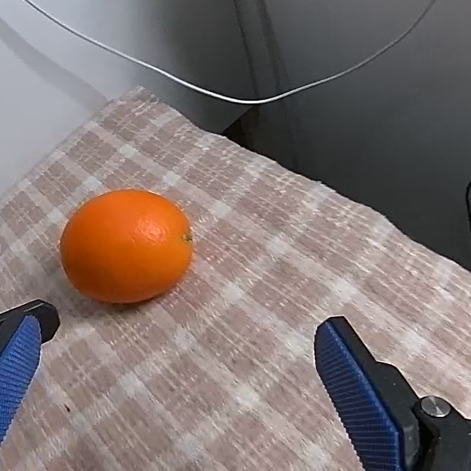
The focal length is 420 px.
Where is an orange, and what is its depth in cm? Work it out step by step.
Position in the image: (124, 247)
Edge pixels: (59, 246), (192, 246)
Size in the image = 192 − 59 = 133 px
Physical size ≈ 7.2 cm
Depth = focal length × physical size / size in the image = 420 × 7.2 / 133 = 22.7 cm
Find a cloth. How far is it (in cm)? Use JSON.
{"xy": [177, 449], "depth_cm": 18.3}
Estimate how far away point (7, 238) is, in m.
0.305
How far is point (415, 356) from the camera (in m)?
0.175
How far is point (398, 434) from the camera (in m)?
0.063
